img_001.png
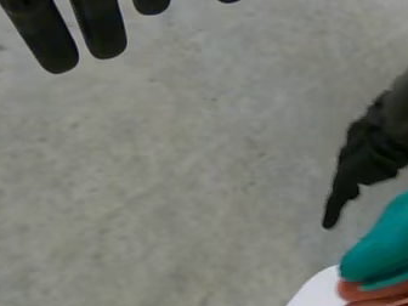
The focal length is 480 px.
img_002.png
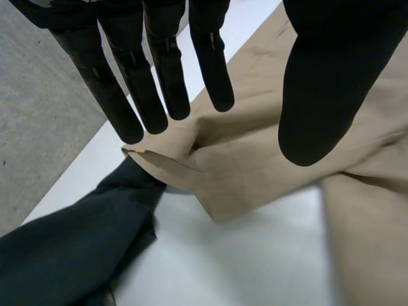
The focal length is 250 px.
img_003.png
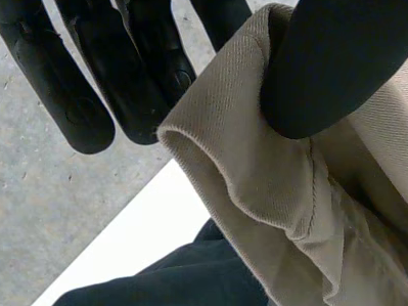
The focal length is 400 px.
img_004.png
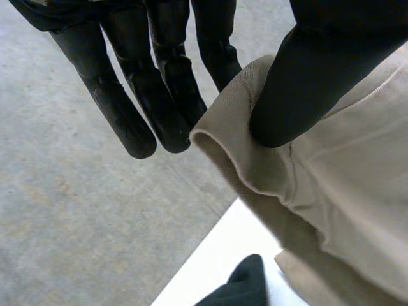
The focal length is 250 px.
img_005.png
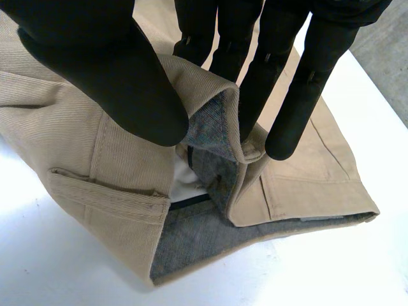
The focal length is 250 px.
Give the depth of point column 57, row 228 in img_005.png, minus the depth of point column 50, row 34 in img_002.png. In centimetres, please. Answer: -36.1 centimetres.
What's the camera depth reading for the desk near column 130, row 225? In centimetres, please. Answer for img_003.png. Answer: Approximately 60.5 centimetres.
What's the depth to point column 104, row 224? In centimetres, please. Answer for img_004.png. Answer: Approximately 68.0 centimetres.
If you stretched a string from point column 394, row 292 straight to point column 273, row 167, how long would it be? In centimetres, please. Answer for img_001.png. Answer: Approximately 45.0 centimetres.
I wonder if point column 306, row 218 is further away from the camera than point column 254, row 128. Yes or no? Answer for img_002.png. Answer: No.
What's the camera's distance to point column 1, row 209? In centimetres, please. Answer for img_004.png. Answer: Approximately 58.7 centimetres.
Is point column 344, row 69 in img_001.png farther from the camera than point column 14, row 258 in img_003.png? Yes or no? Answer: Yes.
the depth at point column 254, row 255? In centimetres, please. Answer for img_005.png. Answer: Approximately 20.3 centimetres.
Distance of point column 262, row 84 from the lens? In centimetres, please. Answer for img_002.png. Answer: Approximately 32.1 centimetres.
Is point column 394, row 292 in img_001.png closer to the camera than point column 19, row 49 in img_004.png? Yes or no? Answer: Yes.
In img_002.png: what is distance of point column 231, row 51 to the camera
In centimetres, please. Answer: Approximately 46.4 centimetres.
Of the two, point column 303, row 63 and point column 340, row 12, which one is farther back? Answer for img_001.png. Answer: Point column 340, row 12.
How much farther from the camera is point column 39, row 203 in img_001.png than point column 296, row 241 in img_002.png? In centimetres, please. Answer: 47.3 centimetres.
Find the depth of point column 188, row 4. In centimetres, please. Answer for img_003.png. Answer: Approximately 64.3 centimetres.
